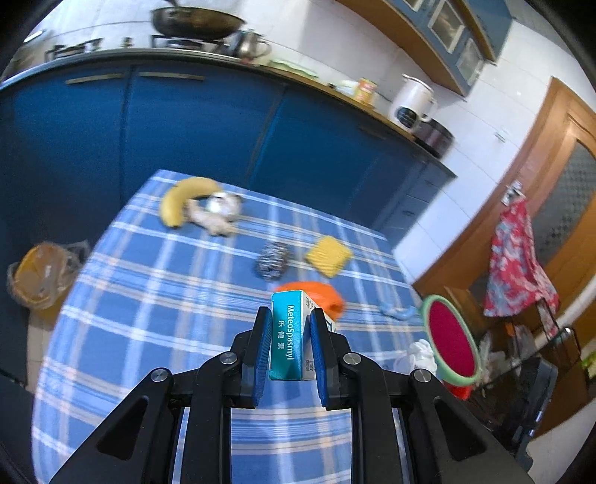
(1) Can you tell how far the point at <438, 168> is from the camera, in centimeters?
Solution: 104.5
(2) For this image, is the point at <433, 293> less than 190 centimetres away from the camera? Answer yes or no.
Solution: Yes
(3) What's the z-distance of the point at <168, 326> from the camera, in centimeters?
Solution: 21.2
(4) Of the point at <226, 302> and the point at <400, 143>, which one is farther from the camera?
Solution: point at <400, 143>
(5) How far would I have to move to get from the point at <168, 326> to the point at <172, 233> in a straight line, in centimeters?
Solution: 14.5
(6) Please identify which of the point at <172, 233> and the point at <127, 366> is nearest the camera.
Solution: point at <127, 366>
